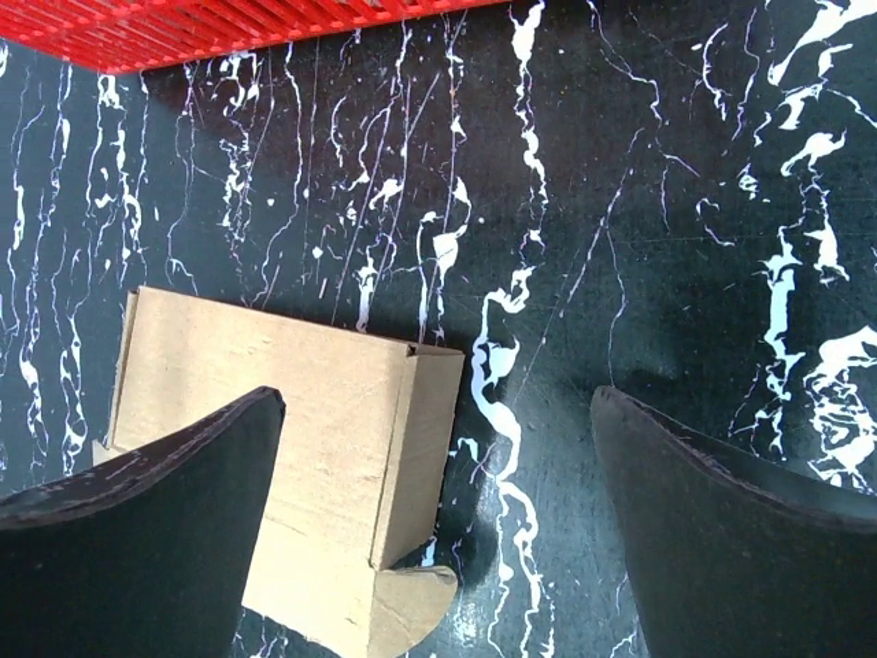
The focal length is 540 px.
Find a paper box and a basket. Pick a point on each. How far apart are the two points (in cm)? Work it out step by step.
Paper box: at (351, 506), depth ~ 22.3 cm
Basket: at (102, 34), depth ~ 30.6 cm
Difference across the image ~ 29.1 cm
Depth difference = 30.6 - 22.3 = 8.3 cm
Distance = sqrt(difference across the image**2 + depth difference**2) = sqrt(29.1**2 + 8.3**2) = 30.3 cm
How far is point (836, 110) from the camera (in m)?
0.201
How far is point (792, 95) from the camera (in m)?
0.208
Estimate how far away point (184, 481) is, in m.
0.093
